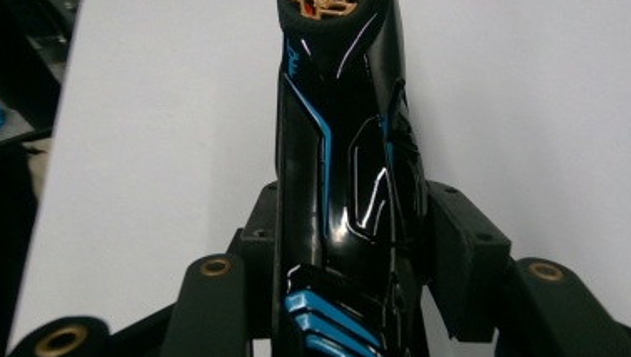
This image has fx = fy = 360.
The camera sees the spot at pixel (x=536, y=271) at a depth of 6.6 cm.
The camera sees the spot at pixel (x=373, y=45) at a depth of 7.9 cm.
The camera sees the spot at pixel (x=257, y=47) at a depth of 17.4 cm.
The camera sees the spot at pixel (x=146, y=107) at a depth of 16.5 cm.
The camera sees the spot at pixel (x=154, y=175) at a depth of 15.0 cm.
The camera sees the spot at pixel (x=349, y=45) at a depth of 7.8 cm.
